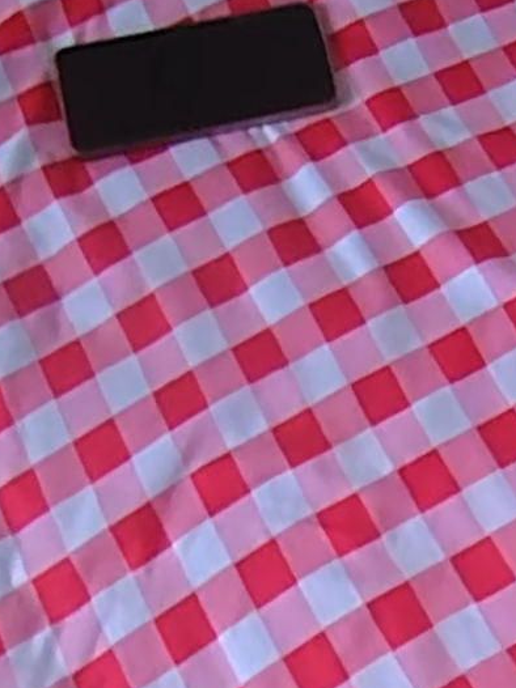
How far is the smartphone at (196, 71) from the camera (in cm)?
60.4
